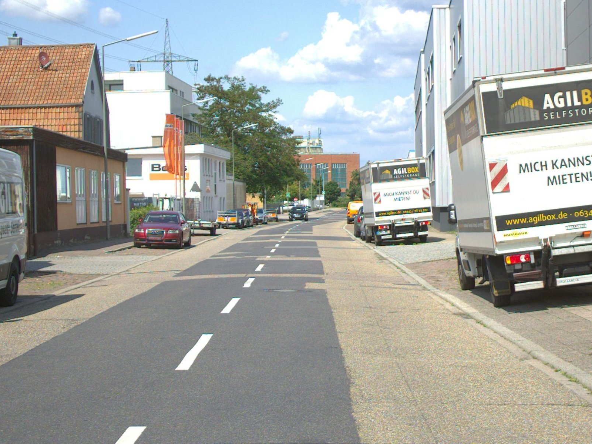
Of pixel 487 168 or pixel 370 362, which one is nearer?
pixel 370 362

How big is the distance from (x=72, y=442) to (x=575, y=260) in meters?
12.0

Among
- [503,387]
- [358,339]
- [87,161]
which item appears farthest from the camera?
[87,161]

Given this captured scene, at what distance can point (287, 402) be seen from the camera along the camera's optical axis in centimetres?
984

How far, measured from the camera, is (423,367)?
12.0m

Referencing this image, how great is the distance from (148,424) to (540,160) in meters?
9.67

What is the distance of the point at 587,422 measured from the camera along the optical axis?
901 cm

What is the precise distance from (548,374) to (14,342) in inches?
253

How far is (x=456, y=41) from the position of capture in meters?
62.3

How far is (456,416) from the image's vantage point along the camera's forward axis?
9214 millimetres

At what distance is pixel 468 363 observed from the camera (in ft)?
41.2

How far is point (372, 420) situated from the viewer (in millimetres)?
8962

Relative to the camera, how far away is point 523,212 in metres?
17.2

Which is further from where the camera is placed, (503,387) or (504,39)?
(504,39)

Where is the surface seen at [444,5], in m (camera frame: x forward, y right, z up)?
(62.24, 7.30, 10.57)

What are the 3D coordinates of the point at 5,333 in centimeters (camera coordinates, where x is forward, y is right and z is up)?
(1616, -369, -140)

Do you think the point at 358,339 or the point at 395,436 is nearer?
the point at 395,436

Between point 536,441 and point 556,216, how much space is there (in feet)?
30.3

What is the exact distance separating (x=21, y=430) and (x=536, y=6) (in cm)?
4364

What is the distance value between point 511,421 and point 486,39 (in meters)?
42.1

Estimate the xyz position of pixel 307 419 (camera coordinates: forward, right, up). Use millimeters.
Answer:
(9039, 82, -1395)

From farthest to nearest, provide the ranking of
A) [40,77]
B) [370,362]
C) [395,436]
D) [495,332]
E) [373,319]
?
[40,77] → [373,319] → [495,332] → [370,362] → [395,436]

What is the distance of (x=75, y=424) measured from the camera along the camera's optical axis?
9058 millimetres
